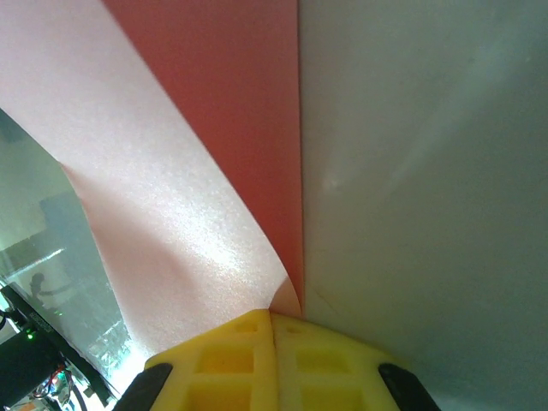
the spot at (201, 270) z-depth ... 9.9 cm
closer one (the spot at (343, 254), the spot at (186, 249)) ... the spot at (343, 254)
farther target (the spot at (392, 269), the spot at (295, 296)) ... the spot at (295, 296)
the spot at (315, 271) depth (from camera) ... 7.2 cm
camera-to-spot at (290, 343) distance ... 7.1 cm
